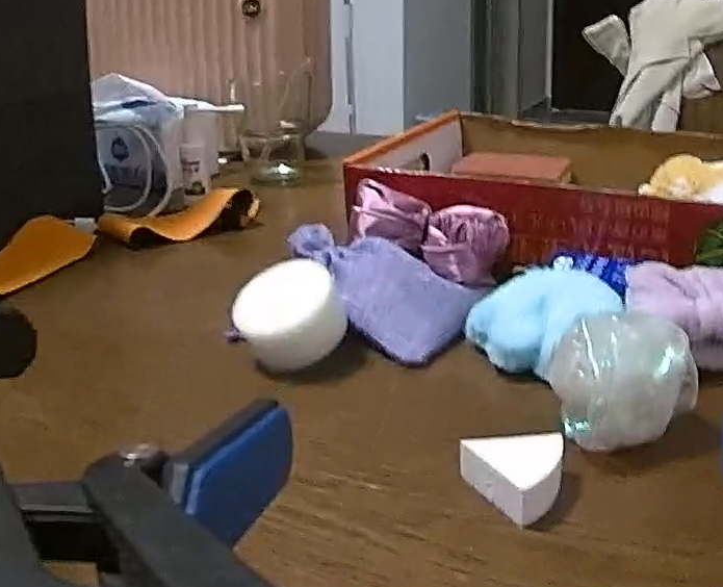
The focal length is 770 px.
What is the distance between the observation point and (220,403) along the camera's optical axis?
40.3 centimetres

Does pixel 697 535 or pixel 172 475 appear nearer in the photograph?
pixel 172 475

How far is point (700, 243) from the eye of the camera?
456 millimetres

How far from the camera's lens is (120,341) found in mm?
474

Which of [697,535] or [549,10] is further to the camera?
[549,10]

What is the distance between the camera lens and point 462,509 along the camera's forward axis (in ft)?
1.028

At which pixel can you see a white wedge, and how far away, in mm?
(515, 474), 296 mm

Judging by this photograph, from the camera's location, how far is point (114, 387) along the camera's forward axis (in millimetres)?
422

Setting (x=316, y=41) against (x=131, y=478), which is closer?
(x=131, y=478)

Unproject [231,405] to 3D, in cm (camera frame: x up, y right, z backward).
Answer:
(-5.9, -6.9, -40.2)

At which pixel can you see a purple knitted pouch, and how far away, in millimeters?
(406, 297), 451 millimeters

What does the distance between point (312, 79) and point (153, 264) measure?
394 millimetres

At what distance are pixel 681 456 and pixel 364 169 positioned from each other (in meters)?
0.315

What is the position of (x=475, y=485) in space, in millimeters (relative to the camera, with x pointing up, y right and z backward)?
(-82, 46, -319)

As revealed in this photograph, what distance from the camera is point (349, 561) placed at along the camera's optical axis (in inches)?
11.44

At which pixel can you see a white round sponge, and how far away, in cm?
(288, 328), 40.9 cm

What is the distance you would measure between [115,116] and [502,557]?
2.151 feet

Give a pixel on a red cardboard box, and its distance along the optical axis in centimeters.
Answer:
[614,224], 48.1 centimeters

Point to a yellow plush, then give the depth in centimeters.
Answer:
(702, 174), 58.4 centimeters

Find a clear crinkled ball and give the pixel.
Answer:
(619, 380)

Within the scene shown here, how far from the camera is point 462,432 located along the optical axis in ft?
1.200

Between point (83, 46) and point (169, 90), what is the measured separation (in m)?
0.246

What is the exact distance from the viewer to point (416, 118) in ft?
10.588
